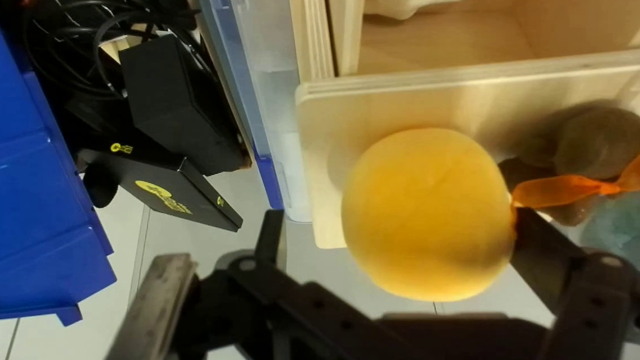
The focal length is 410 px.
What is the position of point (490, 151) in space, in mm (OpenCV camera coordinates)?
(77, -13, 185)

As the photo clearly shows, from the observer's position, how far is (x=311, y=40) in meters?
0.177

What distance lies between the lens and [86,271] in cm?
47.9

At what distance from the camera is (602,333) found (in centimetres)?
8.0

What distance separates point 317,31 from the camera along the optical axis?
0.585ft

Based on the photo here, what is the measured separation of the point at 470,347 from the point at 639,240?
1.746 ft

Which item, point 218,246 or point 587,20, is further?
point 218,246

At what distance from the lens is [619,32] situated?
0.159m

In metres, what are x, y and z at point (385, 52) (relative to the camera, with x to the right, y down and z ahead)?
(0.035, -0.068, 0.219)

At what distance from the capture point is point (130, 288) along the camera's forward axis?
4.262ft

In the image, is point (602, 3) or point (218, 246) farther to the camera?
point (218, 246)

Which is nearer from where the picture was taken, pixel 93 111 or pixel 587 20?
pixel 587 20

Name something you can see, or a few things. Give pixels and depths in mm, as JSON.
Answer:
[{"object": "orange ribbon", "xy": [561, 192], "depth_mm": 152}, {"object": "yellow plushie", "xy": [429, 215], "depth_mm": 144}]

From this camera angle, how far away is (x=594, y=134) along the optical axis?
0.504 feet

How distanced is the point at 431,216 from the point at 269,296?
0.071 meters

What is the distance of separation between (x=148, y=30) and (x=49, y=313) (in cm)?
33.4

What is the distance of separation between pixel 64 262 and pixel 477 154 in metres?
0.467

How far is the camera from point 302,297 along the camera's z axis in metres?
0.092
